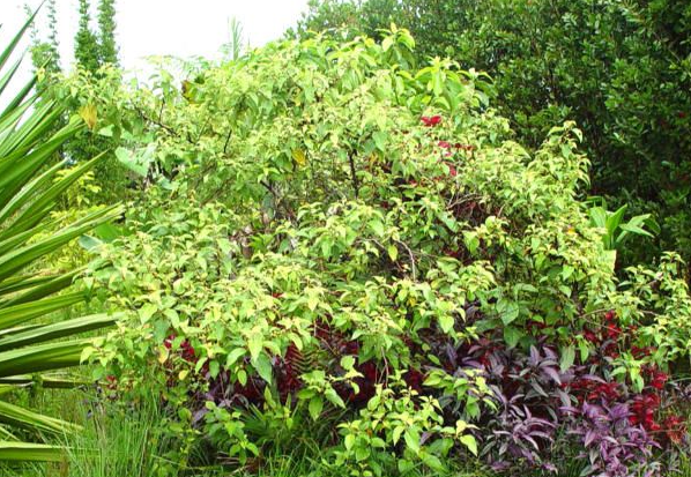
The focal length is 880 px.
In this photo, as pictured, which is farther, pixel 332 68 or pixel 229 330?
pixel 332 68

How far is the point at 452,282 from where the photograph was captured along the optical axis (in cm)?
382

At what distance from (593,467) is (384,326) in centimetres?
116

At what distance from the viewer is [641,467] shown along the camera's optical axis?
390 cm

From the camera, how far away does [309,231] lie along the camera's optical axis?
3.92 meters

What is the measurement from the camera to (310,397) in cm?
355

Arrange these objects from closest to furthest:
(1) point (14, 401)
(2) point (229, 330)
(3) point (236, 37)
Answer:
(2) point (229, 330) < (1) point (14, 401) < (3) point (236, 37)

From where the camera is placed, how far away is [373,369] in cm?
389

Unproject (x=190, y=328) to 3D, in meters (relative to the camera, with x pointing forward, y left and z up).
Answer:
(3.22, 0.57, -0.33)

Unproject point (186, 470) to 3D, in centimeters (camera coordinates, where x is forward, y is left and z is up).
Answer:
(392, 71, -103)

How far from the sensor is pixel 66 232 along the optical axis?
14.7 ft

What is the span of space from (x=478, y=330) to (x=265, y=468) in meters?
1.11

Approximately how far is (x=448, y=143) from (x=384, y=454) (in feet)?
5.36

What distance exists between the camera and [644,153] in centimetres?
573

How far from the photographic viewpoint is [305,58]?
4763mm

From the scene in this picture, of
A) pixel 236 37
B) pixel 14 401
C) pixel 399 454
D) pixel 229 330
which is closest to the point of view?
pixel 229 330

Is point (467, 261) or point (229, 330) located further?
point (467, 261)

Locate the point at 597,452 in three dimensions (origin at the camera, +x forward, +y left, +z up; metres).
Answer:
(3.77, -1.08, -0.92)

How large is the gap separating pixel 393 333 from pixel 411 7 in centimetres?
671

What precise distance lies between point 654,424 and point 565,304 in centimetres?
75

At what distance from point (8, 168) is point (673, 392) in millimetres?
3657

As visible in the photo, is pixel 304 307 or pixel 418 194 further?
pixel 418 194

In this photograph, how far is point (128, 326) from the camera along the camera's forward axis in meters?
3.48
